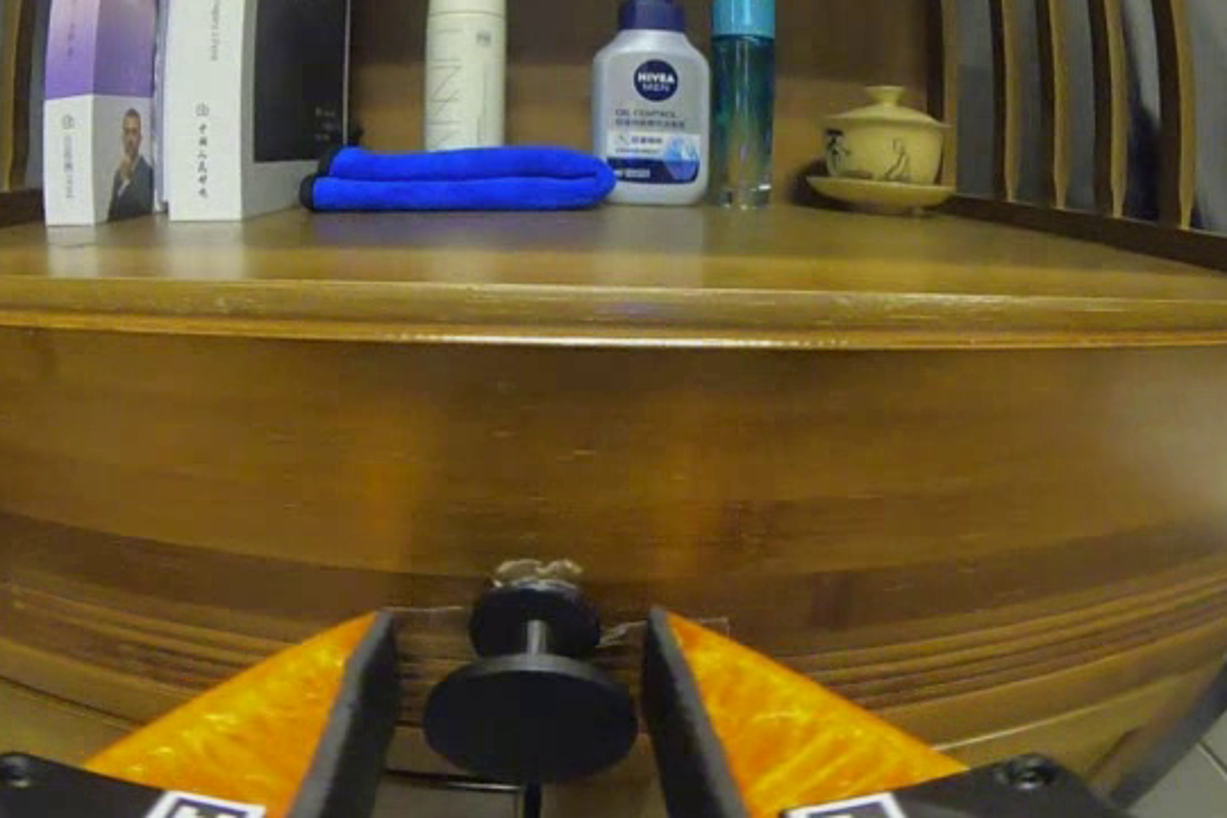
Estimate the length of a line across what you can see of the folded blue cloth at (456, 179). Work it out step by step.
True size ≈ 13.4 cm
Endpoints: (312, 179), (614, 179)
Size in the image = 614 − 312 = 302 px
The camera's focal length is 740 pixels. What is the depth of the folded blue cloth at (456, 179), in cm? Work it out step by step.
Depth = focal length × true size / size in the image = 740 × 13.4 / 302 = 32.8 cm
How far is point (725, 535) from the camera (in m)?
0.14
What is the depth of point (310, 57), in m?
0.34
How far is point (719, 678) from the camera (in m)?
0.11
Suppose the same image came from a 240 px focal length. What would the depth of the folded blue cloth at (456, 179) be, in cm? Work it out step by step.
Depth = focal length × true size / size in the image = 240 × 13.4 / 302 = 10.6 cm
